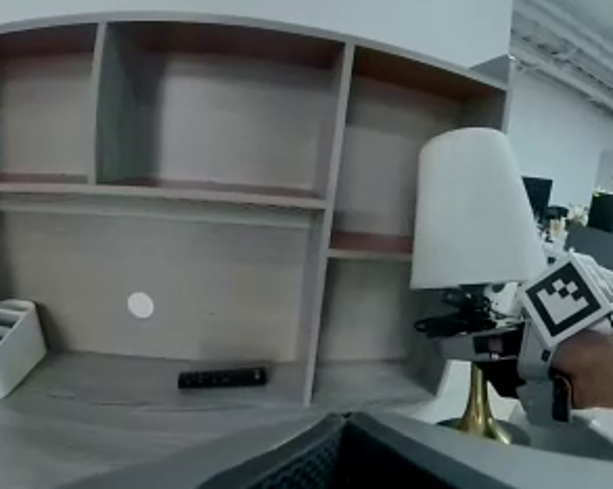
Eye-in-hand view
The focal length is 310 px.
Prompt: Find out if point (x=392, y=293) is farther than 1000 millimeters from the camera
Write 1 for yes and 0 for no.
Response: 0

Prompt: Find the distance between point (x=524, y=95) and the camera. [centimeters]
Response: 309.1 centimeters

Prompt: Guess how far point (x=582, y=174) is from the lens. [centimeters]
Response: 341.9 centimeters

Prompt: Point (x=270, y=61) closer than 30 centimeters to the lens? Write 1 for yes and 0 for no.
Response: 0

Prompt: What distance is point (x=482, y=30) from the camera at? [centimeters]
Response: 49.8 centimeters

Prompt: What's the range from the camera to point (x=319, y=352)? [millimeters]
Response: 631 millimeters

